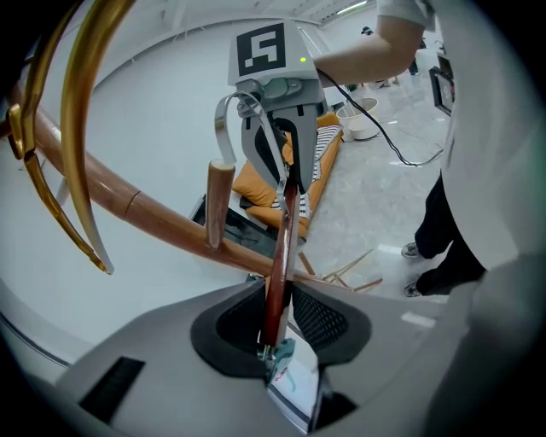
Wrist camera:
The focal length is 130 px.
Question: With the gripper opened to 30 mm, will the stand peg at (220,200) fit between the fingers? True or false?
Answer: True

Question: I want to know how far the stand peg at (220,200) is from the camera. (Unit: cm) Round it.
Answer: 8 cm from the camera.

